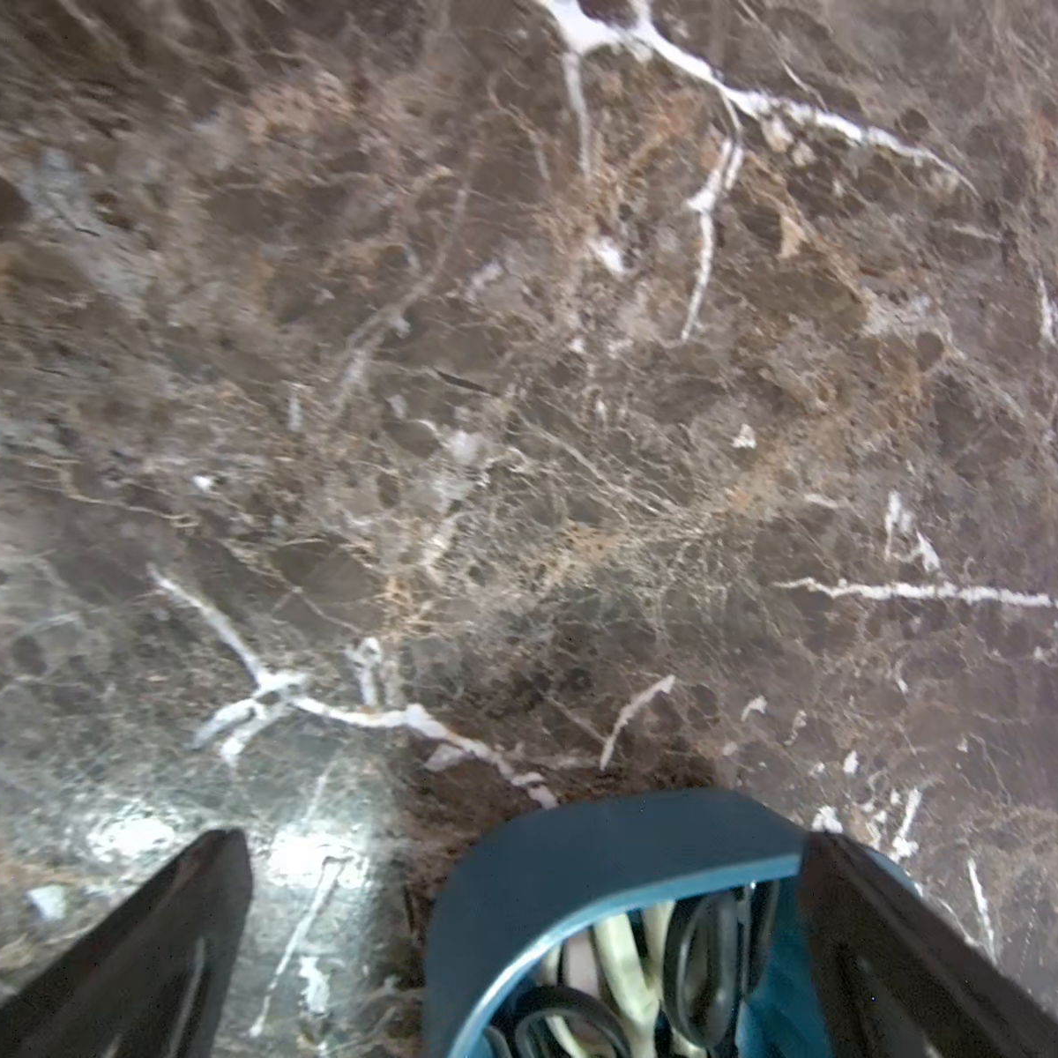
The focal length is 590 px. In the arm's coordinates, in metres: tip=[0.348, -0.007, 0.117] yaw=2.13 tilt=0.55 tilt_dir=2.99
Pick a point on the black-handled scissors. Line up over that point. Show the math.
Black-handled scissors: at (719, 923)
Spot straight below the gripper: (403, 676)
Gap right in the image: about 0.101 m
Gap up in the image: about -0.085 m
Image right, in the arm's axes = (cos(yaw), sin(yaw)) = (cos(2.13), sin(2.13)) = (-0.531, 0.848)
Image up, in the arm's axes = (-sin(yaw), cos(yaw)) = (-0.848, -0.531)
Move = gap right * image right + gap up * image up = 0.101 * (-0.531, 0.848) + (-0.085) * (-0.848, -0.531) = (0.018, 0.131) m
Target = tip + move = (0.348, -0.007) + (0.018, 0.131) = (0.366, 0.124) m
Distance to move = sqrt(0.018^2 + 0.131^2) = 0.132 m
Already lined up (within 0.02 m)? 0.132 >= 0.02, so no
